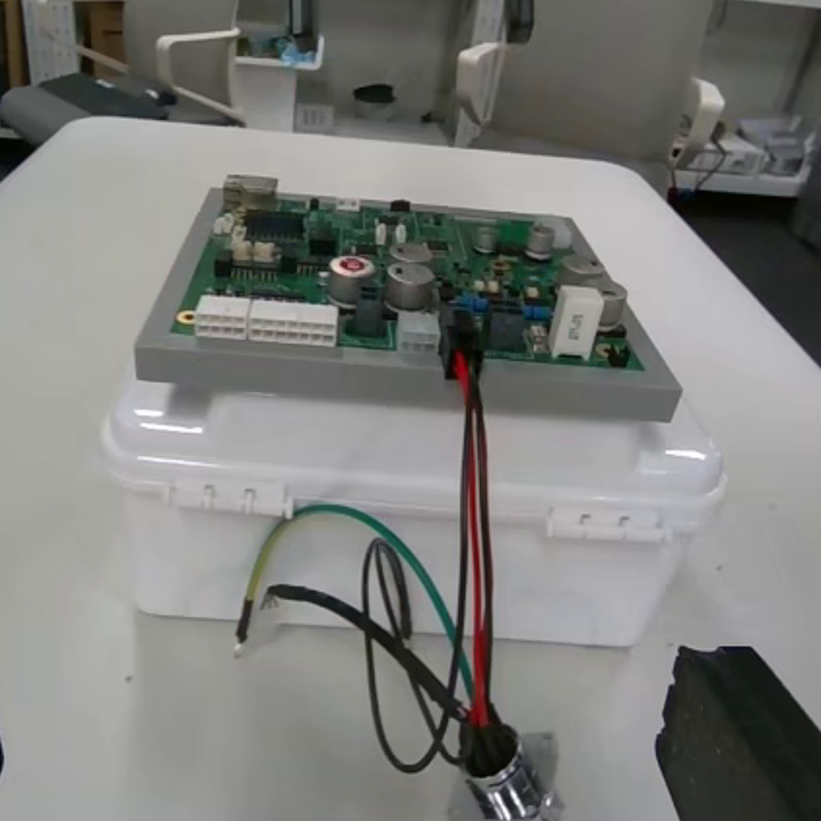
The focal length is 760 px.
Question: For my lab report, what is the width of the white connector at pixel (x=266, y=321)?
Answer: 0.015 m

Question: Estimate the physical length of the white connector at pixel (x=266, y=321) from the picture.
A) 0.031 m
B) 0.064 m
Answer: A

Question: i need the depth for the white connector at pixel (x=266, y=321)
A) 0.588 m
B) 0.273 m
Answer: B

